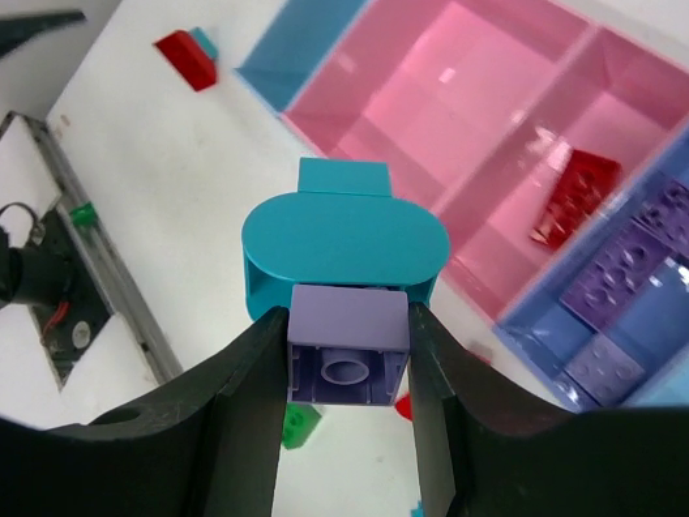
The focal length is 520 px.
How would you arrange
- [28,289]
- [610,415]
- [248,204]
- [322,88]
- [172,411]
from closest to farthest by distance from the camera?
[610,415]
[172,411]
[322,88]
[248,204]
[28,289]

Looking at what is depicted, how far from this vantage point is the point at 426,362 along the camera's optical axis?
100 mm

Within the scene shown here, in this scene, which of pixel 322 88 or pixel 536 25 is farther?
pixel 322 88

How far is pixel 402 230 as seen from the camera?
162mm

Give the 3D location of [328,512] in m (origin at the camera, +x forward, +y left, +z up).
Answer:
(0.398, 0.012, -0.195)

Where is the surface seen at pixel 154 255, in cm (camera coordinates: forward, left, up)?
(55.5, 20.1, 0.4)

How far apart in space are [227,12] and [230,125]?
5.36 inches

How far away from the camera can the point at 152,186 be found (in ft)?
1.884

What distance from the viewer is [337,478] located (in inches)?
15.70

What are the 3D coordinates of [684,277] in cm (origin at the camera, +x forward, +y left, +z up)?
(29.0, -19.8, -1.1)

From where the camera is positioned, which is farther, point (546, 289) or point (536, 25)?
point (536, 25)

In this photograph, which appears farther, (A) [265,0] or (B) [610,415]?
(A) [265,0]

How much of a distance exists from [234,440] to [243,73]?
1.289ft

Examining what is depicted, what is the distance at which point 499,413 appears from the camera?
0.072 metres

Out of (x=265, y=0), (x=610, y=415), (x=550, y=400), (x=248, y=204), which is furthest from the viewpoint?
(x=265, y=0)

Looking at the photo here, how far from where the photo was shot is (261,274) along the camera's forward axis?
0.517 feet

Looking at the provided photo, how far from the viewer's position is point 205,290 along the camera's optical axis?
506 mm

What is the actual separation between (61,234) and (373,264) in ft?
1.990

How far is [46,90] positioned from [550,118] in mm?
749

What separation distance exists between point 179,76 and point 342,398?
527mm

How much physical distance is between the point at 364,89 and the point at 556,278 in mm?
224

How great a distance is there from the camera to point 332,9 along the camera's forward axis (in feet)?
1.433

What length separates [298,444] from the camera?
0.409m
